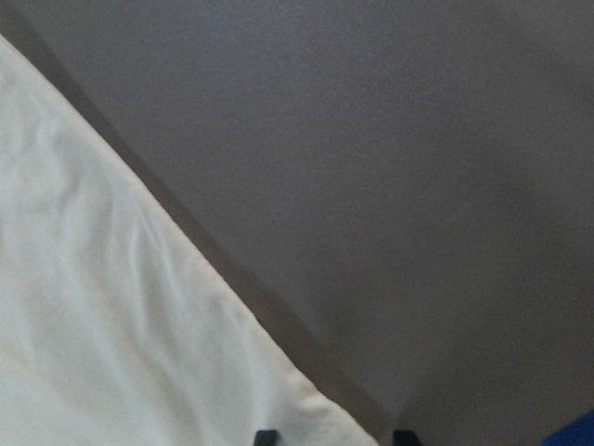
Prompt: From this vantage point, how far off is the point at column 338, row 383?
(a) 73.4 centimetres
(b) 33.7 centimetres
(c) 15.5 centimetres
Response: c

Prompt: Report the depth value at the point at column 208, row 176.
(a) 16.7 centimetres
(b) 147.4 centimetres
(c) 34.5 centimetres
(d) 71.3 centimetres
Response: a

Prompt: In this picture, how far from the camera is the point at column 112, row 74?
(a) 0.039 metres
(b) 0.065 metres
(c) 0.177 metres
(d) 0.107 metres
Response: c

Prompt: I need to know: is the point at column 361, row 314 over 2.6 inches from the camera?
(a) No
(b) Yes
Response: b

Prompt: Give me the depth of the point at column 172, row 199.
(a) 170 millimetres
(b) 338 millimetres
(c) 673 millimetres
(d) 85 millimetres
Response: a

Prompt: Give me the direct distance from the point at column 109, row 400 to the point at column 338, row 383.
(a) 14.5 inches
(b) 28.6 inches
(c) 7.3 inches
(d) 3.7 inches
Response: d

